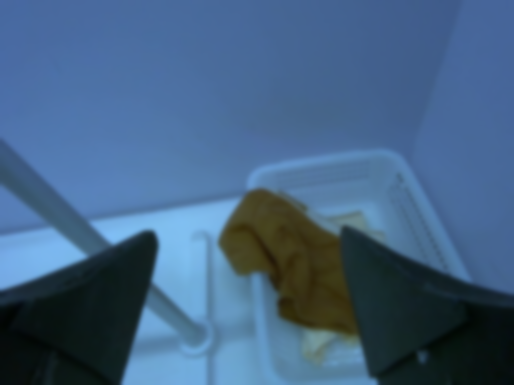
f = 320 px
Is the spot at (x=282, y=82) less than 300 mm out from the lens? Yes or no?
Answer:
no
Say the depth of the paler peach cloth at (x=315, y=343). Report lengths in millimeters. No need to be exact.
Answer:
414 mm
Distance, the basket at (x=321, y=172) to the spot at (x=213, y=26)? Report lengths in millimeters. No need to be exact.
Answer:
290 mm
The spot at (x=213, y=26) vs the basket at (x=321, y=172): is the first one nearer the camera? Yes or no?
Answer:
yes
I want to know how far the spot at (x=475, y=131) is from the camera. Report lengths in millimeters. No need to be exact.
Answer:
412 mm
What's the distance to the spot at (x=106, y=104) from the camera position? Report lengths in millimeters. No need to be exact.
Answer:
464 mm
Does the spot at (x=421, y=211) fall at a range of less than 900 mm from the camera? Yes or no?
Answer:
yes
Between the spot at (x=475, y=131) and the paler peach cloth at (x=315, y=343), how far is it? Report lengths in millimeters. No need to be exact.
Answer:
349 mm
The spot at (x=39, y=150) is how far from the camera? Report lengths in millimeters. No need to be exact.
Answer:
516 mm
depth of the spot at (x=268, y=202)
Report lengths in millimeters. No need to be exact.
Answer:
486 mm
